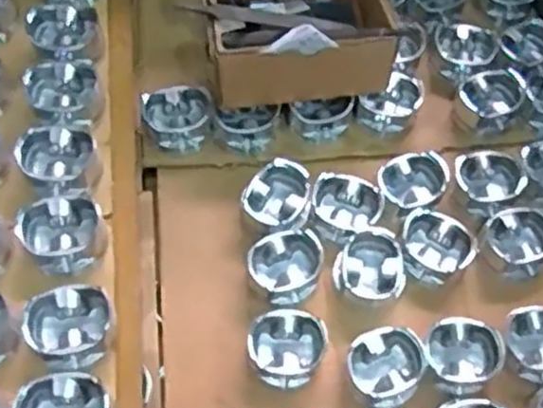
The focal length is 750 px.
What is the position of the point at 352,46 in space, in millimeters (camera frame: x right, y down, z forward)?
(83, -163, 771)

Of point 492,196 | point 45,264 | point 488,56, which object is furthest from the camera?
point 488,56

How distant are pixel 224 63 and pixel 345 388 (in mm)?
351

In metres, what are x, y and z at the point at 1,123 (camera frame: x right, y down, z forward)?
(-0.282, -0.084, 0.801)

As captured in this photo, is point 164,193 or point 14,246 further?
point 164,193

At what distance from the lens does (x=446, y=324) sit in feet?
2.48

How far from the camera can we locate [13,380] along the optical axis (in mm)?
693

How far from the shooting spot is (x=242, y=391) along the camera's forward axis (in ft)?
2.47

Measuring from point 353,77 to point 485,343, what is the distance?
1.027 feet

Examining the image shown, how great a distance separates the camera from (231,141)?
851 mm

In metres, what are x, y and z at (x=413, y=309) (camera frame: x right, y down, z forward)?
(0.151, 0.112, 0.797)

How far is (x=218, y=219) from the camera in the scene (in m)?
0.84

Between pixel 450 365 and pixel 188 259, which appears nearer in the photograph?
pixel 450 365

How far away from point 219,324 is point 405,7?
46.2 cm

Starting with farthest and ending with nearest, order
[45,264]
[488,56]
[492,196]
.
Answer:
[488,56]
[492,196]
[45,264]

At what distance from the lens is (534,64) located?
2.944 feet

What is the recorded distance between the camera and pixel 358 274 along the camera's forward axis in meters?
0.77

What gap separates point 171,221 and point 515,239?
1.246 ft

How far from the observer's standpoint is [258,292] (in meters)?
0.79

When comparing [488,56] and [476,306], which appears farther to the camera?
[488,56]

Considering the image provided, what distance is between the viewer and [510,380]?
740 mm

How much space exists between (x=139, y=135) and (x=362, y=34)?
276 millimetres

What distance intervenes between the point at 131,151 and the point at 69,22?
0.16m
